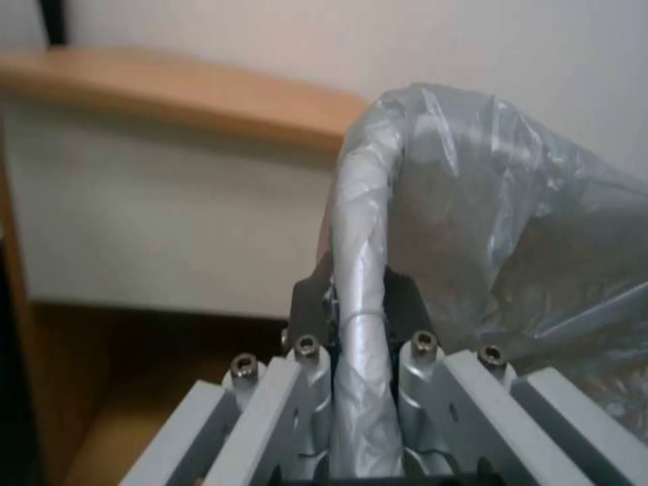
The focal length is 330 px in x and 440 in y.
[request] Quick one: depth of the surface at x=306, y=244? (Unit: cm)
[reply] 35.2 cm
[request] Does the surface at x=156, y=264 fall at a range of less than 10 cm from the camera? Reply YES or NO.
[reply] NO
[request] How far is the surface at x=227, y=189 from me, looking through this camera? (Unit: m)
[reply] 0.320 m
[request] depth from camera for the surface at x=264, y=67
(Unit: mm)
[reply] 585 mm
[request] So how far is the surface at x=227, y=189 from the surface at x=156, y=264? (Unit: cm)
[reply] 9.7 cm
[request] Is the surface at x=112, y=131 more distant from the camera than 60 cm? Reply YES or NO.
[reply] NO
